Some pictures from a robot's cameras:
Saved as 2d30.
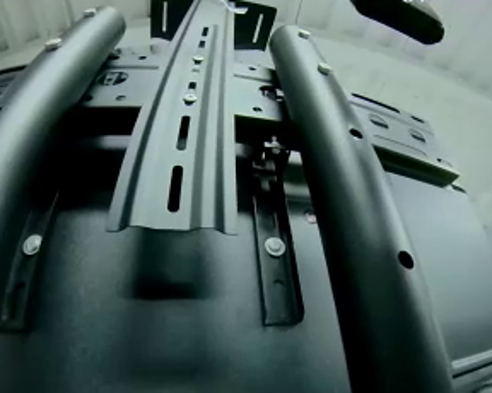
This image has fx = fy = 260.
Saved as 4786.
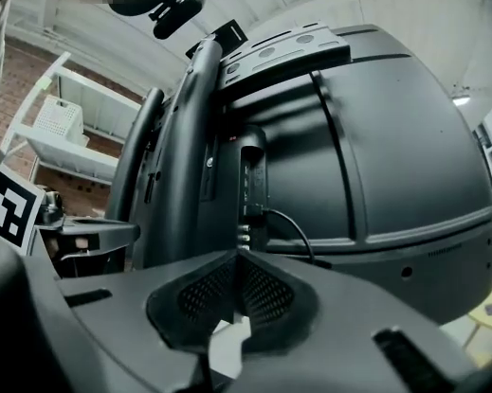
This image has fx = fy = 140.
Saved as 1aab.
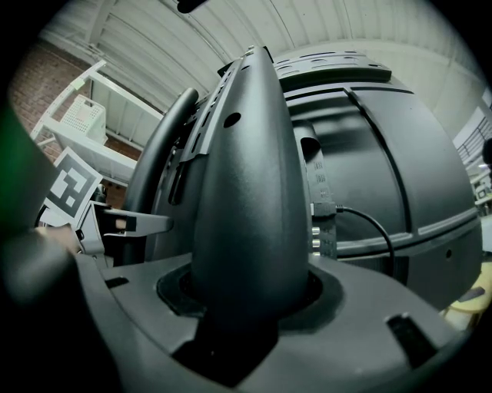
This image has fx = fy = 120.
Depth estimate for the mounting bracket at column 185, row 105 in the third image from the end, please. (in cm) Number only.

23.0

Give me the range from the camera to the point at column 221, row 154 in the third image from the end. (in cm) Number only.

19.4

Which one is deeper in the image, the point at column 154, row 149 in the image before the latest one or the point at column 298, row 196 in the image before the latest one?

point at column 154, row 149 in the image before the latest one

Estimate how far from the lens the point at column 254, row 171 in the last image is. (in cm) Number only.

7.4

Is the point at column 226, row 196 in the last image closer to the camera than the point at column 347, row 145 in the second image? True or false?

True.

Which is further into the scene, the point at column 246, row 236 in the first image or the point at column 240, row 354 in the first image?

point at column 246, row 236 in the first image

